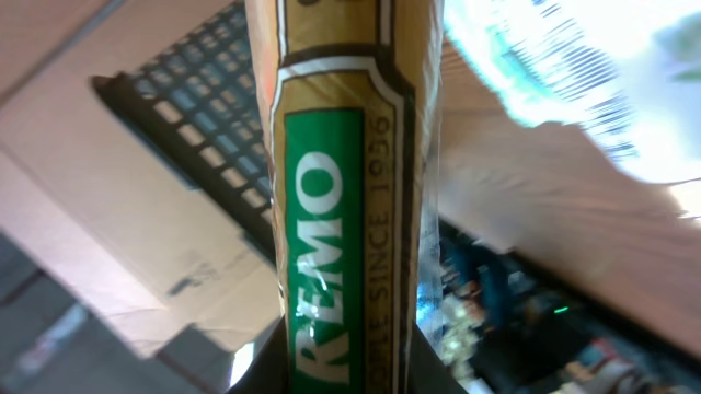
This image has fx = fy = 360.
How far into the scene is the surface at 658,279, counting from the camera?
a. 188 millimeters
b. 274 millimeters
-> b
How far into the scene is the surface at 564,325, counting from the camera?
a. 121 millimeters
b. 230 millimeters
c. 64 millimeters
d. 436 millimeters
-> d
How far into the scene is the surface at 116,130, counting from the camera?
a. 824 millimeters
b. 557 millimeters
c. 1220 millimeters
-> a
How far into the scene is the surface at 662,206, counting from the camera?
a. 103 millimeters
b. 49 millimeters
c. 454 millimeters
d. 216 millimeters
-> d
How far into the scene is the surface at 485,348, counting from the camera?
a. 448 millimeters
b. 648 millimeters
-> a
How far into the scene is the surface at 487,286, counting from the camera?
a. 544 millimeters
b. 1764 millimeters
c. 980 millimeters
-> a
